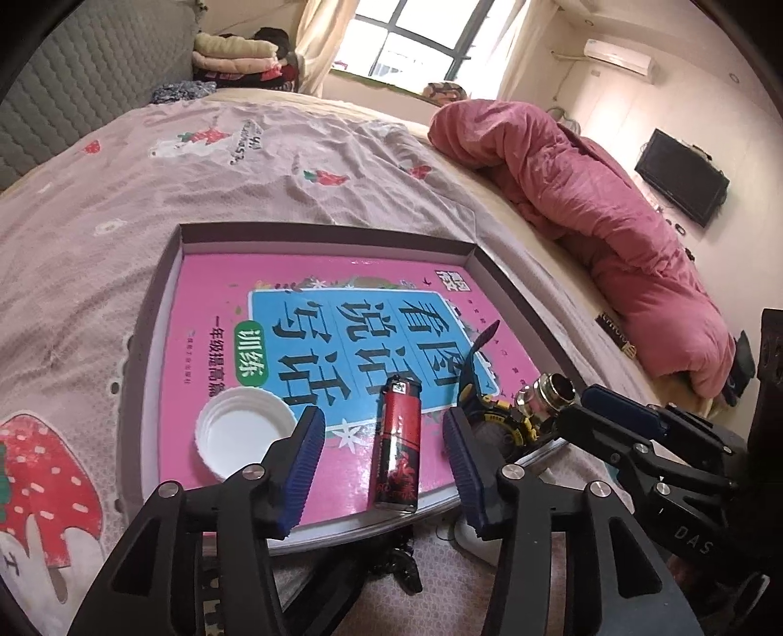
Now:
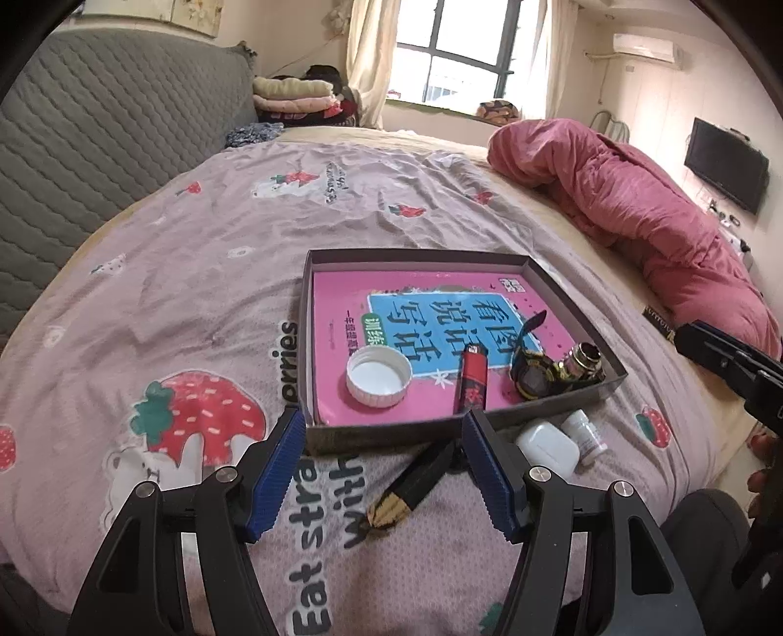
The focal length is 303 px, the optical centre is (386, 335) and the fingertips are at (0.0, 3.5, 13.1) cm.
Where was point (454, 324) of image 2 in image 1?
[372, 340]
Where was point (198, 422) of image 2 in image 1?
[31, 499]
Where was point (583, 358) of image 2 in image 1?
[553, 396]
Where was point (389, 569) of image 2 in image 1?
out of view
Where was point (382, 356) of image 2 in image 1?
[256, 402]
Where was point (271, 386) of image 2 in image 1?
[105, 445]
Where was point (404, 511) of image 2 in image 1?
out of view
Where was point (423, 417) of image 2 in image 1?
[319, 511]
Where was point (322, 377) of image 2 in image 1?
[167, 434]
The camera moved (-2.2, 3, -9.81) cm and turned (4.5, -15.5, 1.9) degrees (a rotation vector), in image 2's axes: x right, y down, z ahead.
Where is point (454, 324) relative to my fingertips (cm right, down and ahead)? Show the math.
Same point in image 1: (372, 340)
Lens distortion: small
With the camera's turn undone = (372, 340) rotated by (-4.5, 15.5, -1.9) degrees = (456, 364)
Shift in y = 364 − 324 = 40 px
Pixels from centre = 364 − 335 = 29 px
Depth = (focal length × move down − pixels from centre × move ahead) / shift = (303 × 3 − 29 × (-9.81)) / 40 = (909 − (-284.49)) / 40 = 1193.49 / 40 = 29.8 cm
Right of the camera = (x − centre x) × depth / focal length = (454 − 386) × 29.8 / 303 = 6.7 cm
Down from the camera = (y − centre y) × depth / focal length = (324 − 335) × 29.8 / 303 = -1.1 cm
Offset = (right, down, depth) − fingertips = (6.7, -1.1, 29.8) − (0.0, 3.5, 13.1) = (6.7, -4.6, 16.7) cm
Would the fingertips close on that exact spot? no
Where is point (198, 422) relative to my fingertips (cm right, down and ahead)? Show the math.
Same point in image 1: (31, 499)
Lens distortion: too large to triangulate
Estimated depth ≈ 18.3 cm
Right of the camera ≈ -13.7 cm
Down from the camera ≈ 6.3 cm
Offset = (right, down, depth) − fingertips = (-13.7, 6.3, 18.3) − (0.0, 3.5, 13.1) = (-13.7, 2.8, 5.2) cm
Would the fingertips close on that exact spot? no
